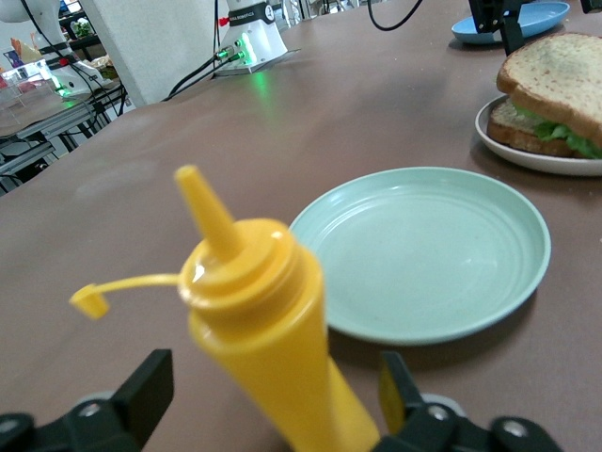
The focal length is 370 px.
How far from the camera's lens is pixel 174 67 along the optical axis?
119.2 centimetres

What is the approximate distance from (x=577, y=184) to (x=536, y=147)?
0.183 feet

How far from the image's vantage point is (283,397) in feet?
0.383

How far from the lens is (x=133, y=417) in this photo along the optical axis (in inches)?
4.54

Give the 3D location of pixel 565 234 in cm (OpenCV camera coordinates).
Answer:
(20.1, 0.6, 27.6)

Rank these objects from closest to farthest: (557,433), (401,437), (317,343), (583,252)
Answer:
(401,437)
(317,343)
(557,433)
(583,252)

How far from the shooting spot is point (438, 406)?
105mm

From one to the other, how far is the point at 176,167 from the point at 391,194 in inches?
15.03

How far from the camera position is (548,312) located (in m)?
0.228

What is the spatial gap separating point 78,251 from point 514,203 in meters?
0.477

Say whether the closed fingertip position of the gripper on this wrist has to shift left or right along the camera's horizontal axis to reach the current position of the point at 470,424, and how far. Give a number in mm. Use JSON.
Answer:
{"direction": "right", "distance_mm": 60}

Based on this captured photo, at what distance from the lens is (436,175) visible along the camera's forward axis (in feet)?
1.120

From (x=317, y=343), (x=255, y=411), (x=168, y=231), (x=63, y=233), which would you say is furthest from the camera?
(x=63, y=233)

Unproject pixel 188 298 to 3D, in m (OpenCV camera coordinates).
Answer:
(-0.031, 0.019, 0.097)

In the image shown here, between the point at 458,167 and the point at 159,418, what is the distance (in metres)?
0.360

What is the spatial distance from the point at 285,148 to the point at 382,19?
886mm

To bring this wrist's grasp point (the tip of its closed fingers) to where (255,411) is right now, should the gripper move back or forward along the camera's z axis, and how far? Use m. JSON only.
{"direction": "forward", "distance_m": 0.062}

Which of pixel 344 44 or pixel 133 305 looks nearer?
pixel 133 305

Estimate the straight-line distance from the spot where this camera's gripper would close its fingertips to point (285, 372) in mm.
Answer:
57

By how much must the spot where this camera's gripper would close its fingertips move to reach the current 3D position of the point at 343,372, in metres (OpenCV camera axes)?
(0.037, 0.033, 0.068)

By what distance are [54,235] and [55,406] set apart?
0.312 metres

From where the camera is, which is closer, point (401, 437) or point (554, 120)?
point (401, 437)

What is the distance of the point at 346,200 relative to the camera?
0.357m

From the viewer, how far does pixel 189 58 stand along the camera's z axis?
1.244 meters

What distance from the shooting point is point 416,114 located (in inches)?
20.41

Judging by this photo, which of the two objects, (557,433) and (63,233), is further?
(63,233)

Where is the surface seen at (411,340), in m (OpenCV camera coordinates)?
(0.062, 0.065, 0.208)
